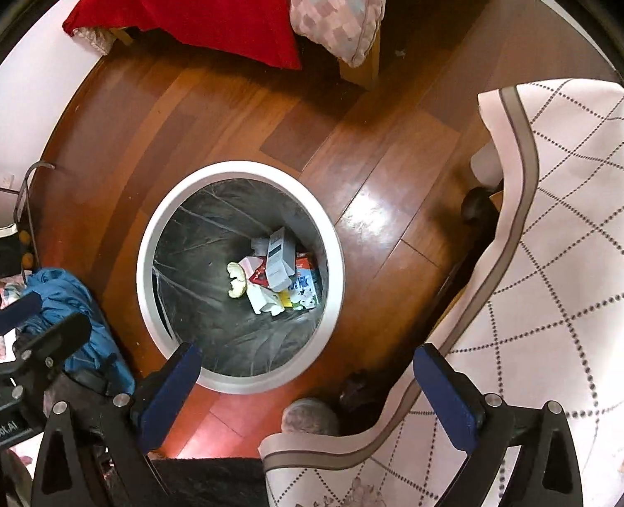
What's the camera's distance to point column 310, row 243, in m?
0.386 metres.

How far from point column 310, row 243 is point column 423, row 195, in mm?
266 millimetres.

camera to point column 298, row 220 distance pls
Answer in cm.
31.7 centimetres.

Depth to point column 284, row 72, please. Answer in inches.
21.7 inches.

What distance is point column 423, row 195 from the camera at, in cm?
47.7 centimetres.

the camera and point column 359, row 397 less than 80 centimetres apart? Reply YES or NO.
YES.

